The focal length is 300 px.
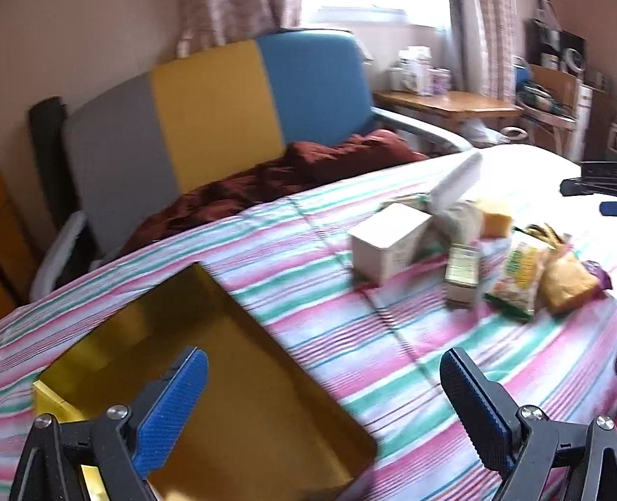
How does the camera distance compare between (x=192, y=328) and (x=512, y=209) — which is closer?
(x=192, y=328)

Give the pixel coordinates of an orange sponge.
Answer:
(497, 218)

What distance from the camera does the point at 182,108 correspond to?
0.830 metres

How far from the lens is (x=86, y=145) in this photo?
0.761 metres

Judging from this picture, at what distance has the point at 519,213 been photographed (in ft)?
1.331

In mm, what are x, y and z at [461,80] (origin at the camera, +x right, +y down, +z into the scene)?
(838, -970, 1311)

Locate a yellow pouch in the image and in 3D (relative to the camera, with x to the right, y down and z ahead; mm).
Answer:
(568,283), at (289, 34, 237)

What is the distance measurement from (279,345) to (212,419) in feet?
0.334

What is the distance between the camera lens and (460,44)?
1193 millimetres

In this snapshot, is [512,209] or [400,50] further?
[400,50]

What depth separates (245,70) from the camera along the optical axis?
0.850 meters

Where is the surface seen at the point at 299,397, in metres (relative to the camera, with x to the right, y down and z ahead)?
(-0.009, 0.126, 0.235)

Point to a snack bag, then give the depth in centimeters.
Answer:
(519, 279), 26.2 centimeters

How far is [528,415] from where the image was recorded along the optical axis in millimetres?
57

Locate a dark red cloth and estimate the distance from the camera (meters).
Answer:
[276, 181], 0.811 meters

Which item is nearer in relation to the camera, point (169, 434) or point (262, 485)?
point (169, 434)

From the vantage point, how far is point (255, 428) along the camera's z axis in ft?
0.709

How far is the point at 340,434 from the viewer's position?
202mm

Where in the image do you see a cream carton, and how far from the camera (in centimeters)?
(388, 244), 30.4 centimeters

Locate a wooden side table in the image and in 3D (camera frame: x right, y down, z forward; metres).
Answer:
[451,104], at (0.572, -0.605, 1.006)

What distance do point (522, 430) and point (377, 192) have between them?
0.481 m

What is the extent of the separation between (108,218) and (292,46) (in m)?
0.874

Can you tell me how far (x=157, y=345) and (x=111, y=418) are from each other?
0.275m
